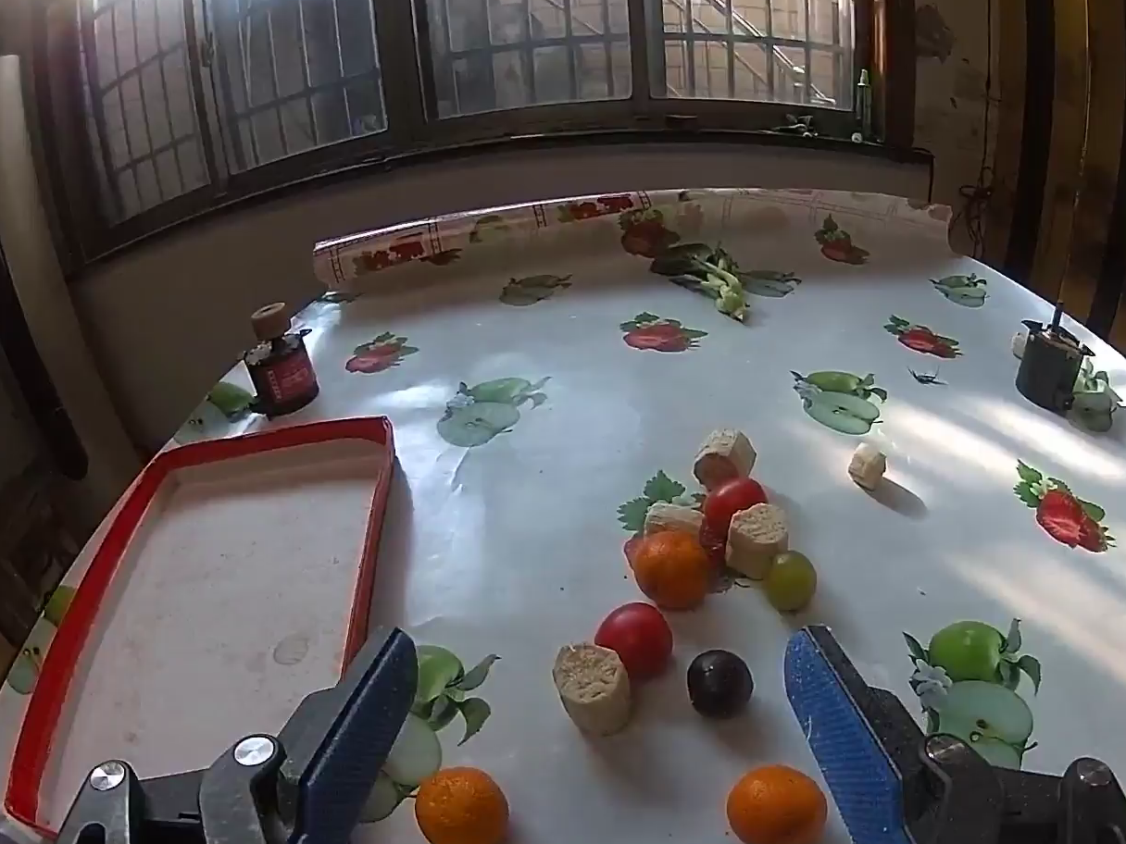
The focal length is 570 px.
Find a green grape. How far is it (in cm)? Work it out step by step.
Location: (790, 585)
Edge pixels: (779, 608), (803, 554)
Apparent span = √((803 − 779)² + (608 − 554)²) = 59 px
Actual span ≈ 2.8 cm
Depth = focal length × actual span ÷ apparent span = 570 × 2.8 ÷ 59 = 27.1 cm
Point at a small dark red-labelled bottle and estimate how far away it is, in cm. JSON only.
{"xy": [281, 367], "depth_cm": 42.8}
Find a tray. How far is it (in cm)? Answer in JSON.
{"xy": [223, 593], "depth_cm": 28.0}
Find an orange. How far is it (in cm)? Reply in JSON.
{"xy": [774, 806], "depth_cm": 16.3}
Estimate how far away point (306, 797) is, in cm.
6.5
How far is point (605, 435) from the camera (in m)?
0.386
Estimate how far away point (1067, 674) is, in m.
0.205
